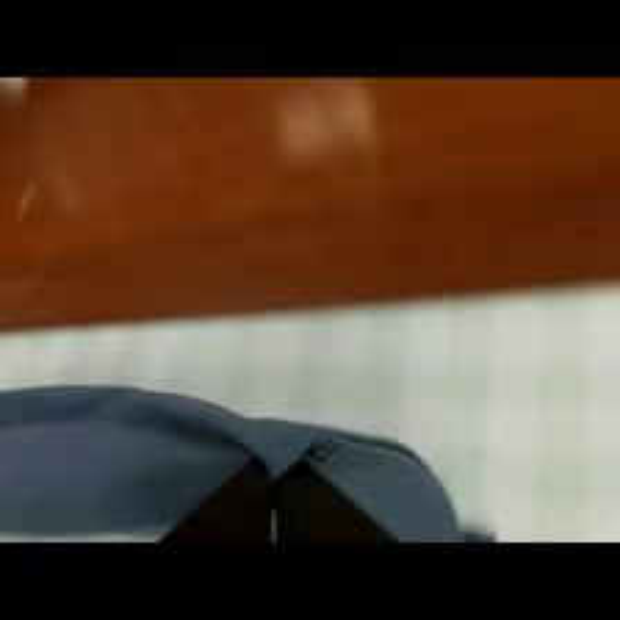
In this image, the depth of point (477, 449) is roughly 53.2 cm.
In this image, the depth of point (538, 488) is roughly 50.4 cm.
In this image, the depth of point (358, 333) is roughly 60.8 cm.
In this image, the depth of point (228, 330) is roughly 67.7 cm.
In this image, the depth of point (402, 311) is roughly 60.1 cm.
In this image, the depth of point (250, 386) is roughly 64.6 cm.
